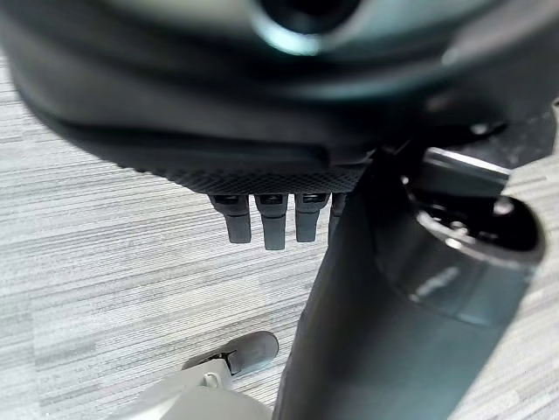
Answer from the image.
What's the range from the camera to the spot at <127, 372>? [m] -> 0.511 m.
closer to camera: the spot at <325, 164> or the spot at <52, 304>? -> The spot at <325, 164>.
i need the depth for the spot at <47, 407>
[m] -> 0.475 m.
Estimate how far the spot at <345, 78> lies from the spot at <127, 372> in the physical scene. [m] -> 0.649 m.
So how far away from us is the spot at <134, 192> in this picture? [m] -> 0.563 m.
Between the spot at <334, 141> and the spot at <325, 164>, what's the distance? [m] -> 0.008 m.
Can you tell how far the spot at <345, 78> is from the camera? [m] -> 0.050 m.
